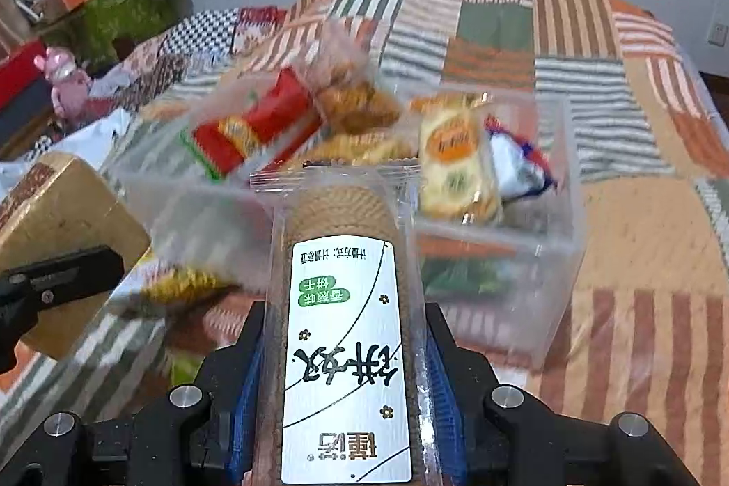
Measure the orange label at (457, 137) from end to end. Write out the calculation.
Physical size ≈ 2.8 cm
Edge pixels: (426, 150), (475, 131)
Size in pixels = √((475 − 426)² + (150 − 131)²) = 53 px
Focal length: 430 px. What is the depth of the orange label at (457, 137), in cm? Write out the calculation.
Distance = focal length × physical size / size in pixels = 430 × 2.8 / 53 = 22.7 cm
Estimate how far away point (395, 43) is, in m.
0.514
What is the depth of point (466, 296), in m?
0.179
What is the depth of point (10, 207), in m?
0.132
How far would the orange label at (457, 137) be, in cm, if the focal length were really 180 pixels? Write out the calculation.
Distance = focal length × physical size / size in pixels = 180 × 2.8 / 53 = 9.5 cm
